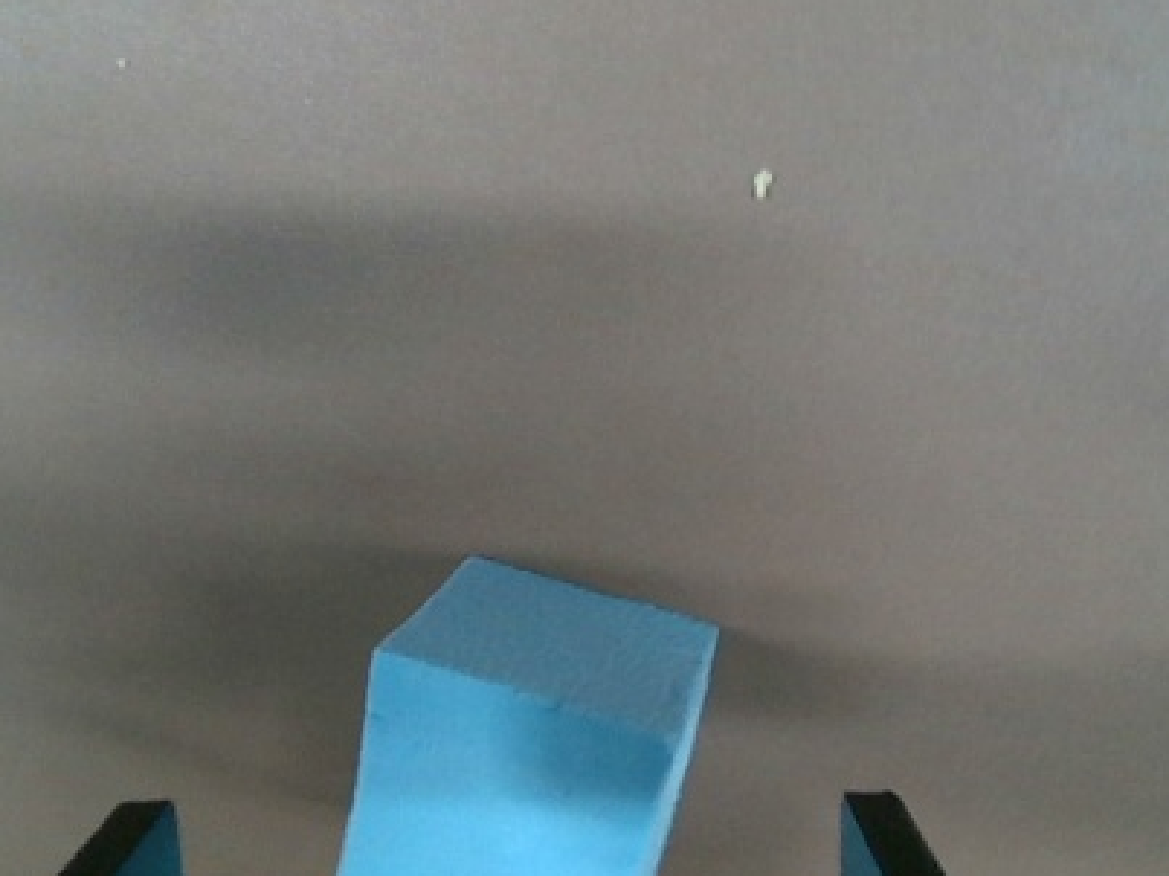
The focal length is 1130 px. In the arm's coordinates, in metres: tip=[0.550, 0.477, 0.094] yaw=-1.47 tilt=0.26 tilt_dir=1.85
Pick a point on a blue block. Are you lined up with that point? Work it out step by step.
Blue block: at (532, 703)
Going straight down, the gripper lands at: (574, 719)
Gap right in the image ≈ -0.008 m
Gap up in the image ≈ 0.003 m
Image right, in the arm's axes = (cos(yaw), sin(yaw)) = (cos(-1.47), sin(-1.47)) = (0.101, -0.995)
Image up, in the arm's axes = (-sin(yaw), cos(yaw)) = (0.995, 0.101)
Move = gap right × image right + gap up × image up = -0.008 × (0.101, -0.995) + 0.003 × (0.995, 0.101) = (0.002, 0.008) m
Target = tip + move = (0.550, 0.477) + (0.002, 0.008) = (0.552, 0.485) m
Distance to move = √(0.002² + 0.008²) = 0.008 m
Lined up (within 0.02 m)? 0.008 < 0.02, so yes
